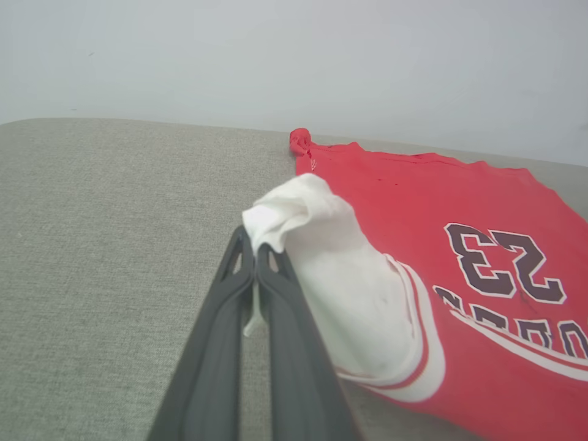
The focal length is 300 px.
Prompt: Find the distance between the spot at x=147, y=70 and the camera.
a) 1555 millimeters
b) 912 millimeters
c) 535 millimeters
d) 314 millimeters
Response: c)

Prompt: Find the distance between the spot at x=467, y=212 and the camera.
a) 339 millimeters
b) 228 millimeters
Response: a)

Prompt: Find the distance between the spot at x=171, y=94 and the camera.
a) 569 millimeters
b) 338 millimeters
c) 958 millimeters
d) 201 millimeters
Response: a)

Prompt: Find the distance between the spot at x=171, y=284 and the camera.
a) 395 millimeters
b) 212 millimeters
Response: b)

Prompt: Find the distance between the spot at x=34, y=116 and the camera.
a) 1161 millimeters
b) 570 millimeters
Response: b)

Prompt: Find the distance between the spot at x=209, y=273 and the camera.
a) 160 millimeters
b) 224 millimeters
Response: b)

